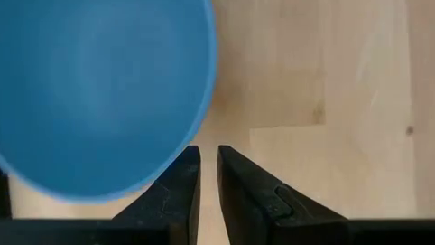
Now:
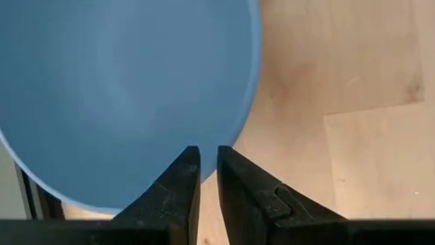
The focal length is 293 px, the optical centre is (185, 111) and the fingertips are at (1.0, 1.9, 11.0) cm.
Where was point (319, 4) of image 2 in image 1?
[254, 37]
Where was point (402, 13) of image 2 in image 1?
[313, 52]
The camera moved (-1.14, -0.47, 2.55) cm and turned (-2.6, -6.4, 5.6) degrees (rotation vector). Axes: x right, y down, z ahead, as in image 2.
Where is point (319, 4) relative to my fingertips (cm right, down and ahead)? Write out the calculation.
In image 1: (254, 37)
Lens distortion: small
With the camera's turn undone = (254, 37) rotated by (2.6, 6.4, -5.6) degrees = (282, 12)
Disparity in x = 282 - 319 = -37 px
Pixels from centre = 282 - 185 = 97 px
Depth = (focal length * move right - pixels from centre * move ahead) / disparity = (293 * (-1.14) - 97 * 2.55) / (-37) = (-334.02 - 247.35) / (-37) = -581.37 / (-37) = 15.7 cm
Right of the camera = (x - centre x) * depth / focal length = (319 - 185) * 15.7 / 293 = 7.2 cm
Down from the camera = (y - centre y) * depth / focal length = (4 - 111) * 15.7 / 293 = -5.7 cm
Offset = (right, down, depth) - fingertips = (7.2, -5.7, 15.7) - (1.0, 1.9, 11.0) = (6.2, -7.6, 4.7) cm
If I closed now, would that point be between the fingertips? no
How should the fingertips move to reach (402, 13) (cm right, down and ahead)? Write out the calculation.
In image 1: (313, 52)
Lens distortion: small
With the camera's turn undone = (313, 52) rotated by (2.6, 6.4, -5.6) degrees = (348, 19)
Disparity in x = 348 - 402 = -54 px
Pixels from centre = 348 - 185 = 163 px
Depth = (focal length * move right - pixels from centre * move ahead) / disparity = (293 * (-1.14) - 163 * 2.55) / (-54) = (-334.02 - 415.65) / (-54) = -749.67 / (-54) = 13.9 cm
Right of the camera = (x - centre x) * depth / focal length = (402 - 185) * 13.9 / 293 = 10.3 cm
Down from the camera = (y - centre y) * depth / focal length = (13 - 111) * 13.9 / 293 = -4.6 cm
Offset = (right, down, depth) - fingertips = (10.3, -4.6, 13.9) - (1.0, 1.9, 11.0) = (9.3, -6.5, 2.9) cm
If I closed now, would that point be between the fingertips? no
